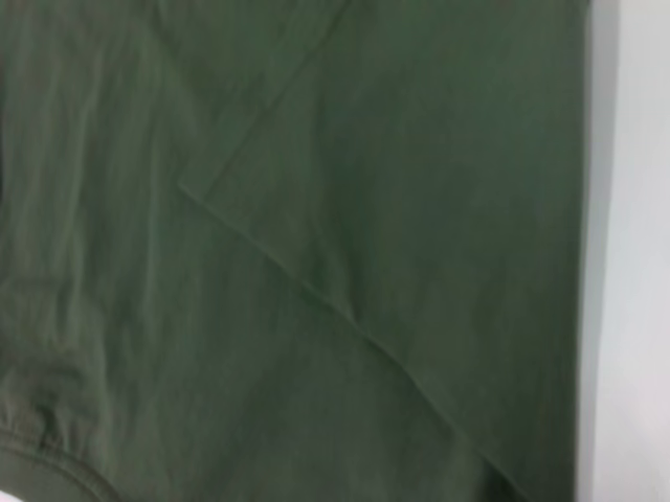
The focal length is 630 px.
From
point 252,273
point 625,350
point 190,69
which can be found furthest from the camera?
point 190,69

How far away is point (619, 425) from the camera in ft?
0.64

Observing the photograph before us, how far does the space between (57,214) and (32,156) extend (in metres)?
0.04

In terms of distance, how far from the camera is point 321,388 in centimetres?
24.4

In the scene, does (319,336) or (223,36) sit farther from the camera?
(223,36)

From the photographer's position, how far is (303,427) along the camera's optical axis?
0.24m

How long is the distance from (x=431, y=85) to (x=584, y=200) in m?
0.07

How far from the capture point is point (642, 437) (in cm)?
19.3

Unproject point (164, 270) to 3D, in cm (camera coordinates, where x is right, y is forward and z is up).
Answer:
(-8.2, 29.4, -0.8)

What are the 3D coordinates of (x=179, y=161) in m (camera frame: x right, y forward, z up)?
(-0.078, 0.305, 0.044)

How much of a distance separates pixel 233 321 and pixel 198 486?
0.07 meters

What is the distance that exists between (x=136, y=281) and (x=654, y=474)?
8.88 inches

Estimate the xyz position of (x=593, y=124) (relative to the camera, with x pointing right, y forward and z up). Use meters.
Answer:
(0.086, 0.218, 0.043)

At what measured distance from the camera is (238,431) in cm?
25.7

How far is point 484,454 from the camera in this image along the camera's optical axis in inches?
8.26

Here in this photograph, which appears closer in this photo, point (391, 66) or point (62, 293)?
point (391, 66)

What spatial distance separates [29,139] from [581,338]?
313 mm

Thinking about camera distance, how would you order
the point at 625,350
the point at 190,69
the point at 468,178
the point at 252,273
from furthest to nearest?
the point at 190,69
the point at 252,273
the point at 468,178
the point at 625,350

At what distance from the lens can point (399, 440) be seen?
226 millimetres

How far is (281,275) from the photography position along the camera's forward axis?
26.4cm

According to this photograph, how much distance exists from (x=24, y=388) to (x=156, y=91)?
16.4 centimetres

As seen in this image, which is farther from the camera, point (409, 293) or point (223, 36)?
point (223, 36)

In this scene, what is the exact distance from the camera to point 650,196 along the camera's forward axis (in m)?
0.20
